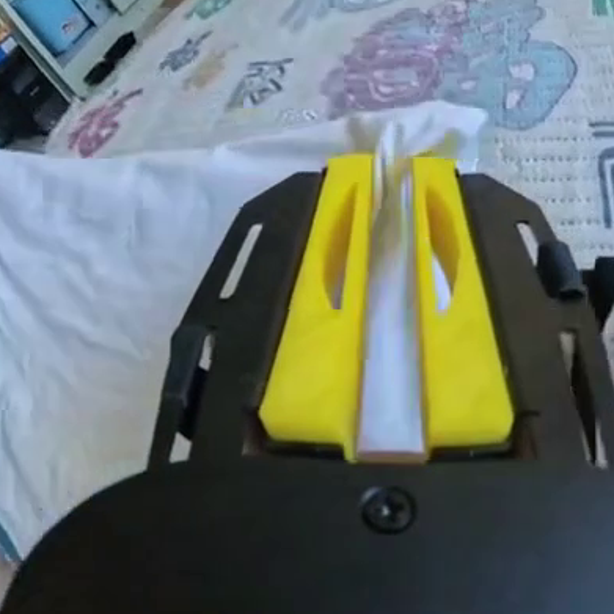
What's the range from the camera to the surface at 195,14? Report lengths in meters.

0.56

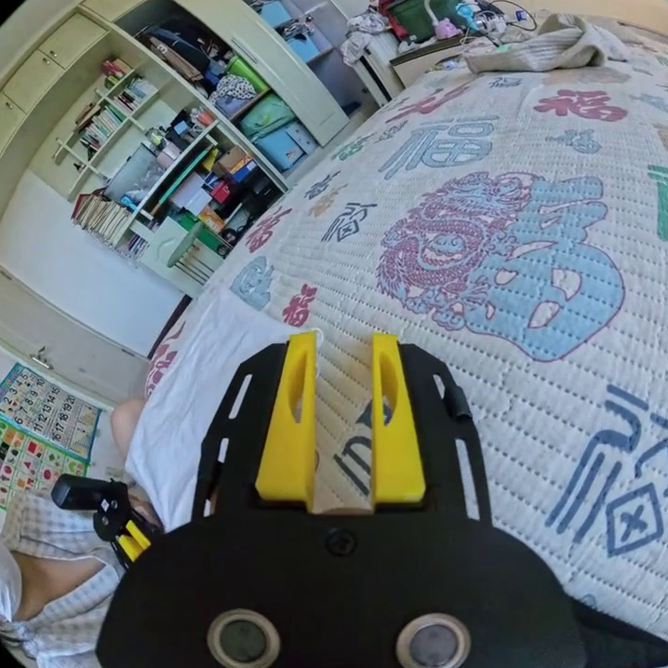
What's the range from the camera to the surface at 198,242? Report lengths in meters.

1.79

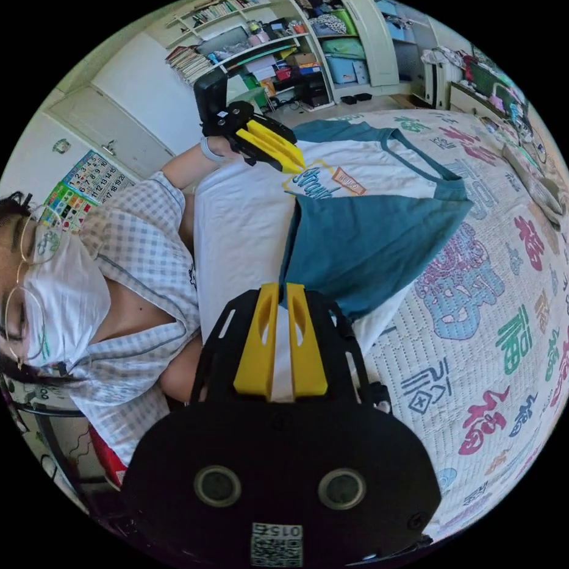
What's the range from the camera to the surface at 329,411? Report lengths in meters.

0.05

